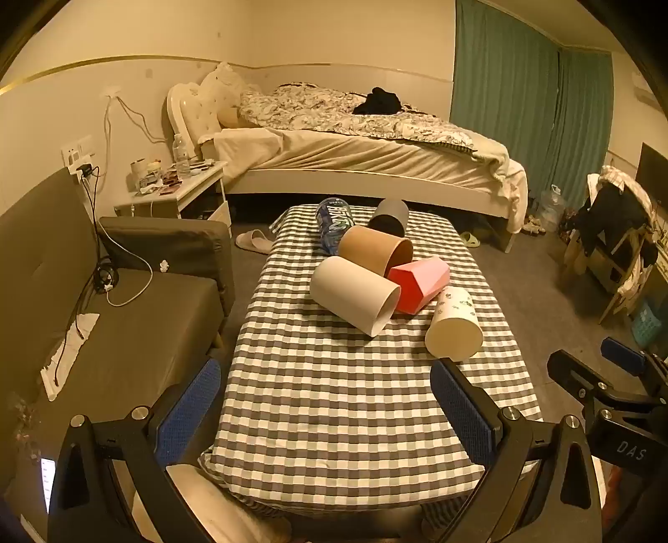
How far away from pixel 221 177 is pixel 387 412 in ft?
4.393

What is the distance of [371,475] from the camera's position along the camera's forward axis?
0.627 feet

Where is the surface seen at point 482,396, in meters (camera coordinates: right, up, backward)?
(0.056, -0.039, -0.073)

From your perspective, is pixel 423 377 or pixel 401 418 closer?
pixel 401 418

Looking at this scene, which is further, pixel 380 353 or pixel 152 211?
pixel 152 211

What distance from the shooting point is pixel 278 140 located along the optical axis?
3.832 feet

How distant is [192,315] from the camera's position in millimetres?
611

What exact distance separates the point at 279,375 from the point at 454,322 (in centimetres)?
20.6

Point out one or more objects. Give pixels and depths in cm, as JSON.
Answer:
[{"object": "cluttered nightstand", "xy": [180, 188], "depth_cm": 85.0}, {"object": "blue printed cup", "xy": [334, 222], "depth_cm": 40.6}, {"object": "grey cup", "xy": [390, 217], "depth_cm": 42.8}, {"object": "checked-cloth table", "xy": [334, 397], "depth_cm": 25.6}, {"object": "dark sofa", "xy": [125, 326], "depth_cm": 54.4}, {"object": "pink faceted cup", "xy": [420, 284], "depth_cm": 30.9}]

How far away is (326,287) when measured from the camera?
315 millimetres

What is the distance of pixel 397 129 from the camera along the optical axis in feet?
3.647

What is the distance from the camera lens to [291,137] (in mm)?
1159

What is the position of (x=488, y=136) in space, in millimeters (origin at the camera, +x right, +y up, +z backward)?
(1875, 1711, -2115)

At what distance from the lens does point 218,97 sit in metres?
1.281

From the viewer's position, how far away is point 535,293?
113.4cm

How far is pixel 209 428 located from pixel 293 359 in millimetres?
584

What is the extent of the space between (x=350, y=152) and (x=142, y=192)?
0.991 metres

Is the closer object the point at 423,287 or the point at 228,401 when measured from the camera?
the point at 228,401
